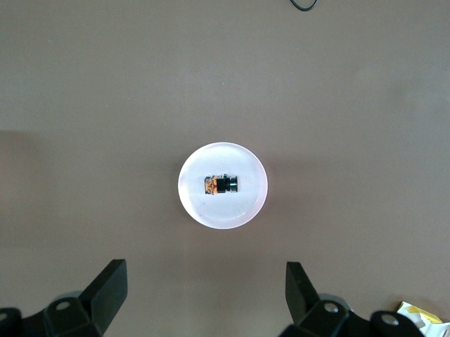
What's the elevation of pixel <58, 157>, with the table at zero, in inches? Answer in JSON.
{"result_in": 0.0}
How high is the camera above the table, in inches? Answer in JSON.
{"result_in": 22.4}
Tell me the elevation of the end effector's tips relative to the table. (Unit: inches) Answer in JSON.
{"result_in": 16.4}
